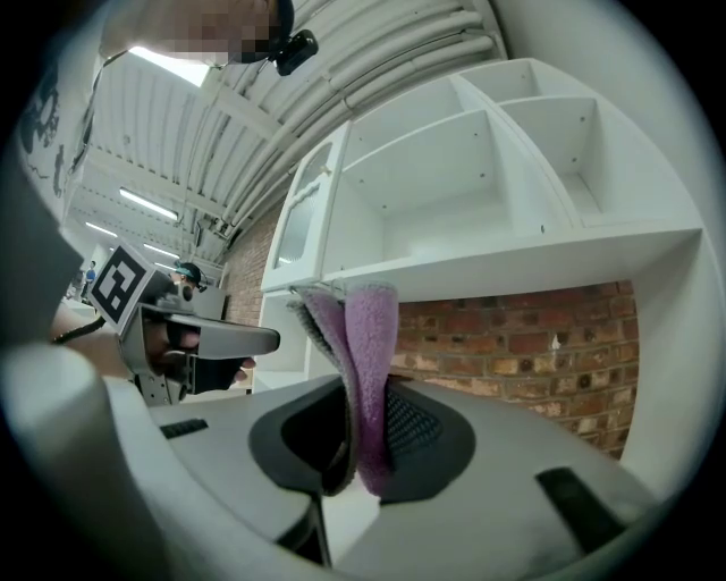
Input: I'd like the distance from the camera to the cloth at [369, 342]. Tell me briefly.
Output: Somewhere near 93 mm.
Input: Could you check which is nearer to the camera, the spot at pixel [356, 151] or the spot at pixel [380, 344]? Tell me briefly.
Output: The spot at pixel [380, 344] is closer to the camera.
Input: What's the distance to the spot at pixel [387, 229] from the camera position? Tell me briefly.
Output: Its depth is about 591 mm.
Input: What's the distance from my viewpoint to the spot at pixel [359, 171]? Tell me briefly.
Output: Roughly 418 mm from the viewpoint.
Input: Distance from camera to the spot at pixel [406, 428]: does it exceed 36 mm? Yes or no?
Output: Yes.
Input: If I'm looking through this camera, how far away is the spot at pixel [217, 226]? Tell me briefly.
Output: Depth: 2318 mm.
